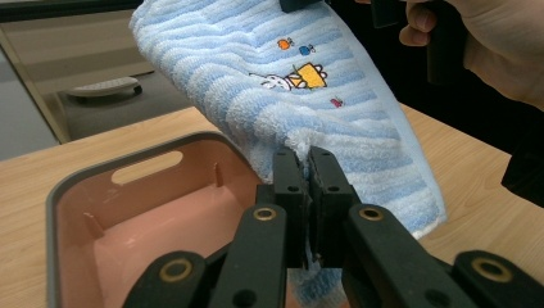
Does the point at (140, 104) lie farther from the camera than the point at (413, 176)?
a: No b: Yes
b
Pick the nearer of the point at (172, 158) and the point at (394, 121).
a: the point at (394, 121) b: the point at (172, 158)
a
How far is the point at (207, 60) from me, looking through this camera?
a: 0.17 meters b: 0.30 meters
a
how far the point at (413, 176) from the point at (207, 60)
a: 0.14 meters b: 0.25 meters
a
